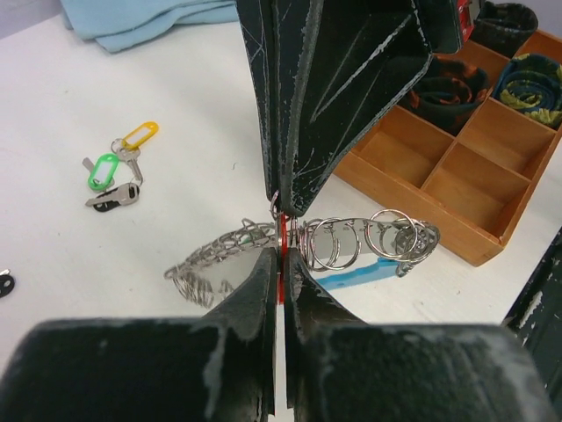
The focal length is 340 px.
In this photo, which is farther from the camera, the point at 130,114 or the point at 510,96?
the point at 130,114

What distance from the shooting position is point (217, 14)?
1.660 ft

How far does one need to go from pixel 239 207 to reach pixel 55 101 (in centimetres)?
28.3

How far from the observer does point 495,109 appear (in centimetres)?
39.1

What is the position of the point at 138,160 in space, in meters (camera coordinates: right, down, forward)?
(-0.169, -0.057, 0.389)

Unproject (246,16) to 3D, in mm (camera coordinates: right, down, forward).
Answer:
(-13, -62, 108)

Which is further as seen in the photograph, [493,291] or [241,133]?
[241,133]

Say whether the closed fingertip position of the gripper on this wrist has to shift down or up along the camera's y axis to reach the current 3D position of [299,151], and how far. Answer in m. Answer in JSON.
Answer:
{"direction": "up", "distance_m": 0.040}

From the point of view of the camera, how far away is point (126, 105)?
0.428m

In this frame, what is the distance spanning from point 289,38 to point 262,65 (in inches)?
0.59

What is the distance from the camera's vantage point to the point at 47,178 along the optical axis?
37.3cm

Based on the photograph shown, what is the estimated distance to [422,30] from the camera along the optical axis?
117 millimetres

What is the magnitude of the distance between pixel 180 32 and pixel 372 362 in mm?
567

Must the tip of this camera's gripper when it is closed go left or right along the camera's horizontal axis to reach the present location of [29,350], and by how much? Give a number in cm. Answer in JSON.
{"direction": "left", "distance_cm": 2.2}

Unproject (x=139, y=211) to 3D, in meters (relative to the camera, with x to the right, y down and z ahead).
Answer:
(-0.154, 0.001, 0.358)

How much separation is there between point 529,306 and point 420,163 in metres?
0.181

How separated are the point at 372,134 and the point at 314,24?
1.083 feet

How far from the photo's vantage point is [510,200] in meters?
0.359

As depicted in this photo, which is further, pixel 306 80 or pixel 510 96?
pixel 510 96

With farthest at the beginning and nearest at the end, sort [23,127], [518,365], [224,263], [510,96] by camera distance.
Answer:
[23,127]
[510,96]
[224,263]
[518,365]

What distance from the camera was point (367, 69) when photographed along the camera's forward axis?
0.127 metres

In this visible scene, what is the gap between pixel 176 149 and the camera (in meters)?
0.398

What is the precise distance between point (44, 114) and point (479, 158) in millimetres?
506

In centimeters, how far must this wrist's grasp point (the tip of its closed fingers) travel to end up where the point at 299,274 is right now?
4.0

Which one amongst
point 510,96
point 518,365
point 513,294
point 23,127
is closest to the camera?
point 518,365

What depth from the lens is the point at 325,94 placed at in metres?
0.117

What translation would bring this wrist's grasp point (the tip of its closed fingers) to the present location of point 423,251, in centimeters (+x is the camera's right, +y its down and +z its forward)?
(7.1, 0.2, 2.2)
